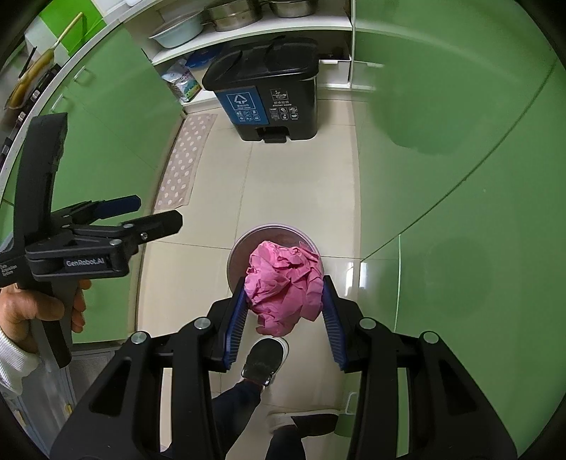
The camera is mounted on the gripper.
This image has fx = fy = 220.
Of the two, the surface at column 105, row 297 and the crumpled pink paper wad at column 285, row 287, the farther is the surface at column 105, row 297.
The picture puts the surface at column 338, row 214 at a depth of 77.5 cm.
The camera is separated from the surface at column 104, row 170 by 60.6 cm.
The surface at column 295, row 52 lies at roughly 56.3 cm from the camera.
